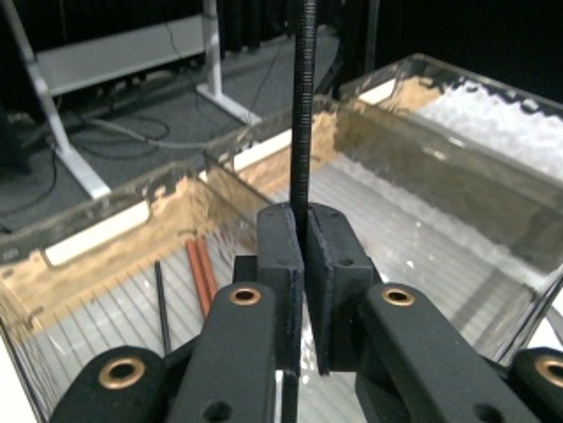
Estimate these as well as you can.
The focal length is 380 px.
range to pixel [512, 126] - 44.8 cm
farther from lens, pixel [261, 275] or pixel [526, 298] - pixel [526, 298]
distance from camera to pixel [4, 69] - 146.8 cm
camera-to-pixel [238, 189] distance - 29.5 cm
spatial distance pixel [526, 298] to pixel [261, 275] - 32.1 cm
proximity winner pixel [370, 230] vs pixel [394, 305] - pixel [394, 305]
